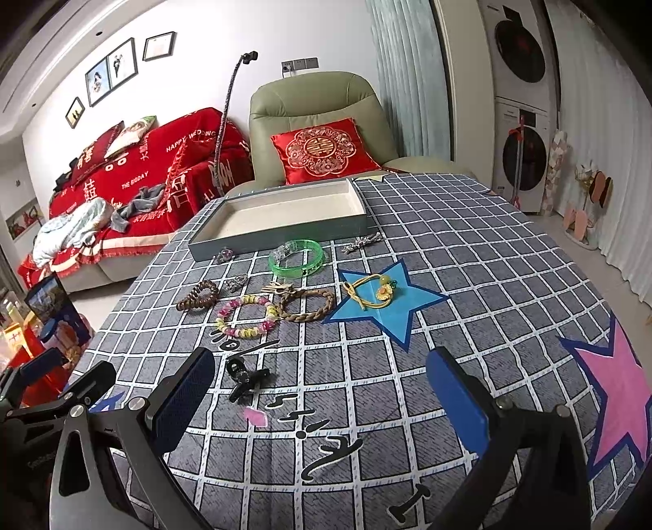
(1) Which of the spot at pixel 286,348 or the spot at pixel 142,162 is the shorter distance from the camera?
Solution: spot at pixel 286,348
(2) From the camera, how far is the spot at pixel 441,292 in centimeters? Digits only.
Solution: 25.6
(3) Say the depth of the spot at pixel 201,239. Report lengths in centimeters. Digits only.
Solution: 41.3
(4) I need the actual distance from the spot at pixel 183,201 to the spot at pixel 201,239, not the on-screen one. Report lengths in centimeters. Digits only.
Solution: 72.2
